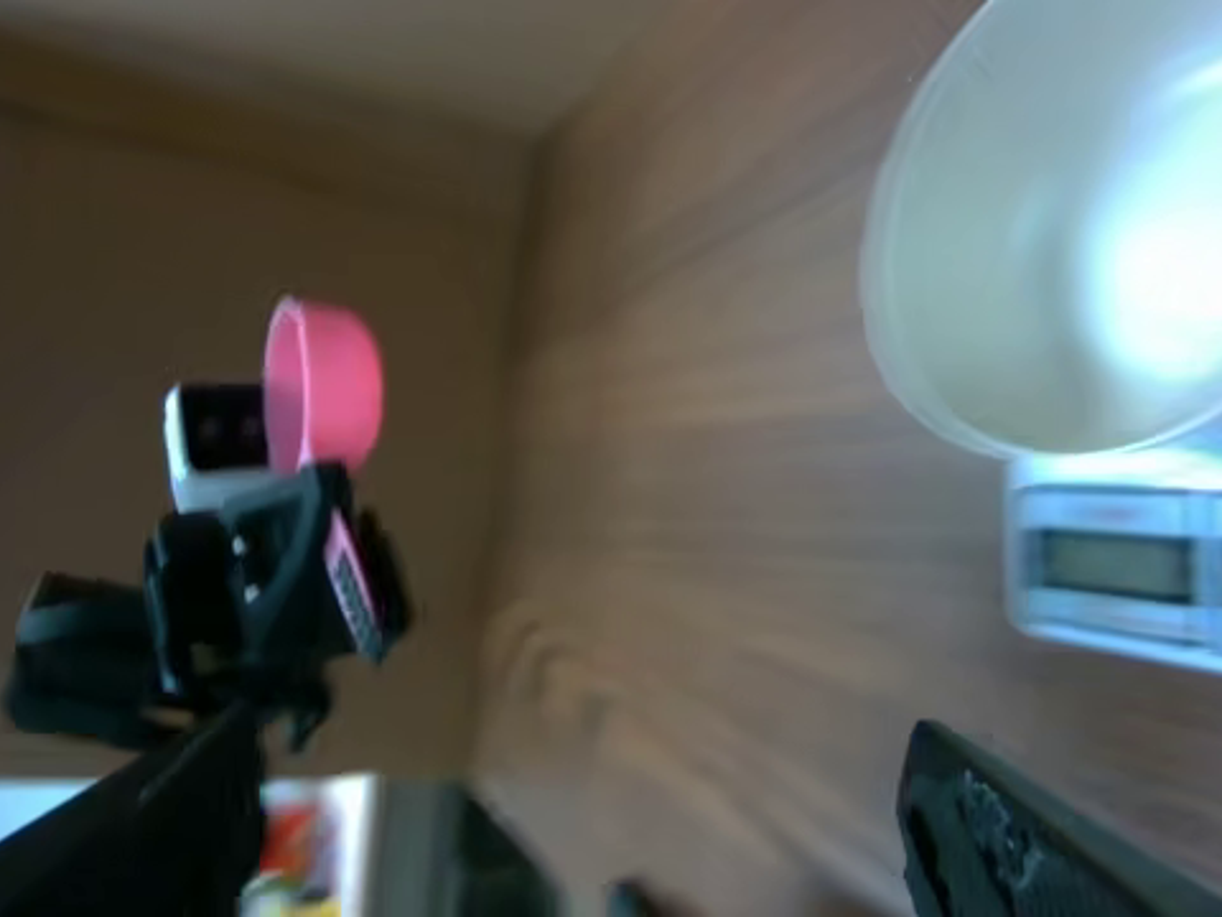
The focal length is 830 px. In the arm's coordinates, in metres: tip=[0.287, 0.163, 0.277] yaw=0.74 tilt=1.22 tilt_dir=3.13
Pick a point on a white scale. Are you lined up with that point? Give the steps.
White scale: pixel (1205, 556)
Going straight down, the gripper lands: right of the image
Offset right in the image ≈ -0.065 m
Offset up in the image ≈ 0.051 m
Image right, in the arm's axes = (cos(yaw), sin(yaw)) = (cos(0.74), sin(0.74)) = (0.738, 0.674)
Image up, in the arm's axes = (-sin(yaw), cos(yaw)) = (-0.674, 0.738)
Move = offset right * image right + offset up * image up = -0.065 * (0.738, 0.674) + 0.051 * (-0.674, 0.738) = (-0.082, -0.006) m
Target = tip + move = (0.287, 0.163) + (-0.082, -0.006) = (0.205, 0.157) m
Distance to move = sqrt((-0.082)^2 + (-0.006)^2) = 0.082 m
Lined up (within 0.02 m)? 0.082 >= 0.02, so no
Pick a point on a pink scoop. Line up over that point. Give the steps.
Pink scoop: pixel (322, 360)
Going straight down, the gripper lands: right of the image
Offset right in the image ≈ -0.197 m
Offset up in the image ≈ 0.119 m
Image right, in the arm's axes = (cos(yaw), sin(yaw)) = (cos(0.74), sin(0.74)) = (0.738, 0.674)
Image up, in the arm's axes = (-sin(yaw), cos(yaw)) = (-0.674, 0.738)
Move = offset right * image right + offset up * image up = -0.197 * (0.738, 0.674) + 0.119 * (-0.674, 0.738) = (-0.226, -0.045) m
Target = tip + move = (0.287, 0.163) + (-0.226, -0.045) = (0.061, 0.118) m
Distance to move = sqrt((-0.226)^2 + (-0.045)^2) = 0.230 m
Lined up already (within 0.02 m)? 0.230 >= 0.02, so no
